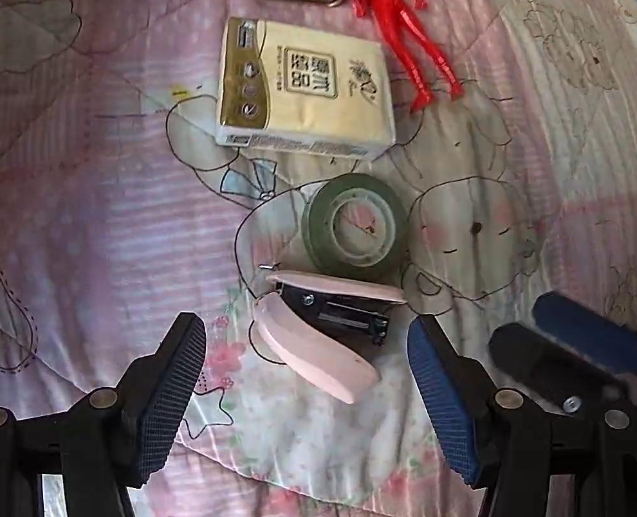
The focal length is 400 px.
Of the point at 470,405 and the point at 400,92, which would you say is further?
the point at 400,92

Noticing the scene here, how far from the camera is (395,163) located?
186mm

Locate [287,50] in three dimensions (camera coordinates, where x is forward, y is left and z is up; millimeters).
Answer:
(146, 12, 85)

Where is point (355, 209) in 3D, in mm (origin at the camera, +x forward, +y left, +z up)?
(177, -17, 22)

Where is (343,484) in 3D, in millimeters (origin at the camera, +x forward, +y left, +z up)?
(167, -12, -108)

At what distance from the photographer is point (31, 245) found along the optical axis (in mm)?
129

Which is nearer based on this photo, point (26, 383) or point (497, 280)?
point (26, 383)

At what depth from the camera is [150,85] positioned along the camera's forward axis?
5.83 inches

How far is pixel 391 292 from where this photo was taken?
155 mm

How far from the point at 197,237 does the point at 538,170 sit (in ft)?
0.684

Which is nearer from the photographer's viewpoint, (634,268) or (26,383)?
(26,383)

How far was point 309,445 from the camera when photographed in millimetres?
162

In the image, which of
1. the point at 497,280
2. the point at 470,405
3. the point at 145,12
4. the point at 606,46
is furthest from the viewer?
the point at 606,46

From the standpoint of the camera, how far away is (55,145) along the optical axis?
0.438 ft

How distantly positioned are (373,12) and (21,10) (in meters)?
0.190

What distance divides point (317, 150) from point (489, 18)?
18.1 centimetres

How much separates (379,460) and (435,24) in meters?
0.246

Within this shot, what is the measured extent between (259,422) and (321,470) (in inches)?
1.54

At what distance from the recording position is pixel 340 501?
6.54 inches

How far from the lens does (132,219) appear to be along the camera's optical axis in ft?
0.474

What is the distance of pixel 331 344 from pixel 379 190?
0.072 meters

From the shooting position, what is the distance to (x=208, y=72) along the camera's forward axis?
6.20 inches

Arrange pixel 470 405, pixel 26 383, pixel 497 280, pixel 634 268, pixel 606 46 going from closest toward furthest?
pixel 470 405 → pixel 26 383 → pixel 497 280 → pixel 634 268 → pixel 606 46
